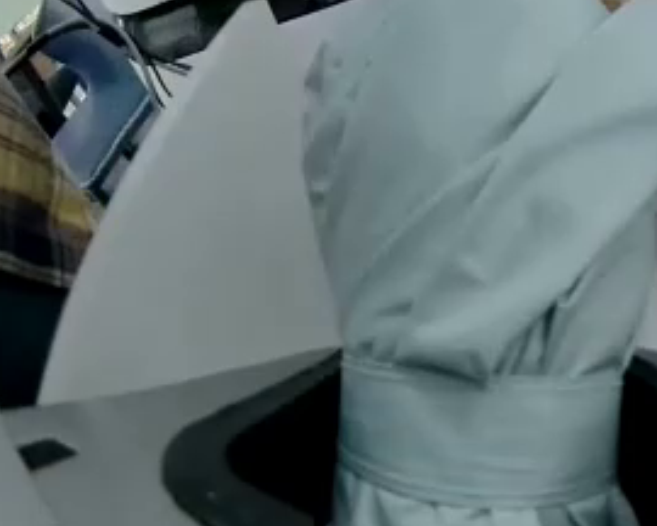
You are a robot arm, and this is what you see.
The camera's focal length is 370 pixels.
* **the surface at (407, 127) camera distance:** 7 cm
* **straight-line distance the surface at (534, 225) to the surface at (558, 266):** 1 cm
* **distance from camera to the surface at (614, 344):** 6 cm
* **straight-line distance the surface at (614, 344) to the surface at (483, 461):** 4 cm
* **the surface at (558, 266) observed depth:** 6 cm
* **deeper object, the surface at (638, 174) vs the surface at (375, 59):** the surface at (375, 59)
* **true distance the surface at (375, 59) to the surface at (638, 174):** 6 cm
